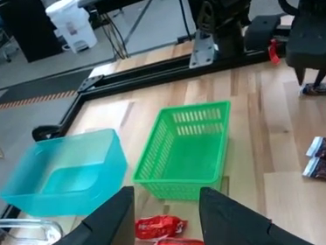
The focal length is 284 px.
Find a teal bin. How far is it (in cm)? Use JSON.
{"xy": [71, 168], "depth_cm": 53.4}
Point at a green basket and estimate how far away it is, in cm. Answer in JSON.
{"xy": [185, 151], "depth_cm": 44.8}
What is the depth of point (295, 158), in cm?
36.5
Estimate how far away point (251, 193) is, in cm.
35.5
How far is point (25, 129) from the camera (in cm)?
279.2
